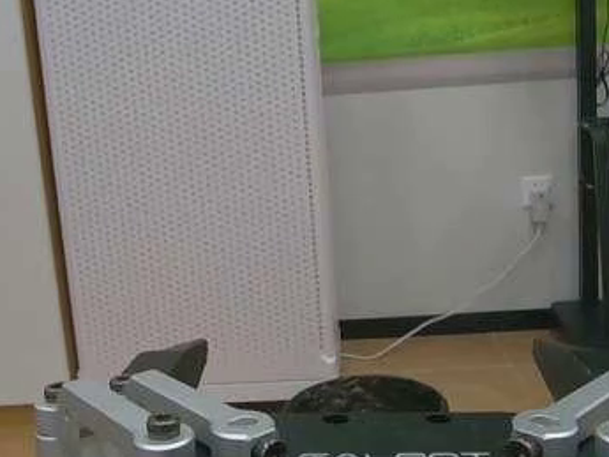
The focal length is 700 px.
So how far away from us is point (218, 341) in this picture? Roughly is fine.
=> approx. 148 cm
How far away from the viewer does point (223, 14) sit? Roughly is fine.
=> approx. 134 cm
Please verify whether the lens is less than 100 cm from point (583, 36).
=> no
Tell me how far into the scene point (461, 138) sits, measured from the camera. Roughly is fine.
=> approx. 184 cm
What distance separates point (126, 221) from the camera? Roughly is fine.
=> approx. 144 cm
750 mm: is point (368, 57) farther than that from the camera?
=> yes
